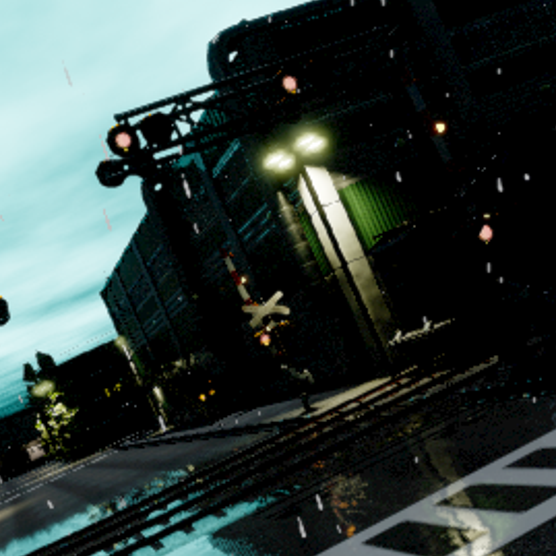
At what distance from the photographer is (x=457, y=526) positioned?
949 cm

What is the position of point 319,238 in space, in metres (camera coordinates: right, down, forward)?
(1.53, -1.42, 30.08)

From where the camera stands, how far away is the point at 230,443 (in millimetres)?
30159

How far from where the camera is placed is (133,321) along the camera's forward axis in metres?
59.3

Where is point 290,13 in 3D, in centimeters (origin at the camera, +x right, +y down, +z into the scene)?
(12, -1089, 3186)

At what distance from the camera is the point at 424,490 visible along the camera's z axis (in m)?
11.7

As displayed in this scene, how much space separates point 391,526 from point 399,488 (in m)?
1.99

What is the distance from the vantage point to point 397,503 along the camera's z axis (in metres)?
11.6

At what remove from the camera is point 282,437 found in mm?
23241

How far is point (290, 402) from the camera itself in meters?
35.4

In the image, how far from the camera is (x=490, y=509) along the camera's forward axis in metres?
9.71

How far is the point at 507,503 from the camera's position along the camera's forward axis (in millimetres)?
9737

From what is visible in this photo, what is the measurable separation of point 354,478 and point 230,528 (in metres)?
2.91

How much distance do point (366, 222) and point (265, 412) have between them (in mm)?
11549

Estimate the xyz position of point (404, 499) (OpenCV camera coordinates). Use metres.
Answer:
(2.16, 3.89, 11.67)

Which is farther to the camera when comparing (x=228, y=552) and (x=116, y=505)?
(x=116, y=505)

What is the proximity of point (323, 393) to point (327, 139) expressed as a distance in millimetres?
11432

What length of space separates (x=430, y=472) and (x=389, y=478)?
950 mm

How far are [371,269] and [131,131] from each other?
16479mm
